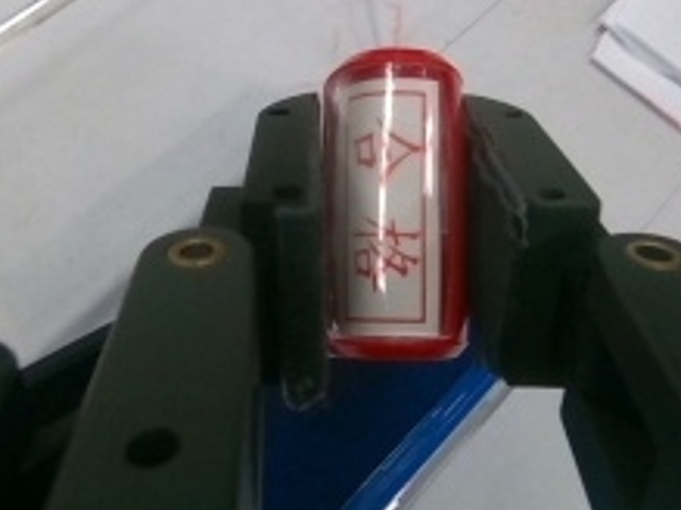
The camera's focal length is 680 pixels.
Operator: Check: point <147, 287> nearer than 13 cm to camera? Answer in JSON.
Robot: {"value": true}
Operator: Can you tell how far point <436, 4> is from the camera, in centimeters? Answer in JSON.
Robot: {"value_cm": 24.5}
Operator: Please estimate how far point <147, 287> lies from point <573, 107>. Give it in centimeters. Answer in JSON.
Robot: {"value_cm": 19.9}
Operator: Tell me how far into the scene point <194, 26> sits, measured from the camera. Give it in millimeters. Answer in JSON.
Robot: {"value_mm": 236}
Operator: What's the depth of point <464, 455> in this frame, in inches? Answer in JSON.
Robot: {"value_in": 7.7}
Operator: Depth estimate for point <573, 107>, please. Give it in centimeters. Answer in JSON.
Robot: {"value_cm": 23.4}
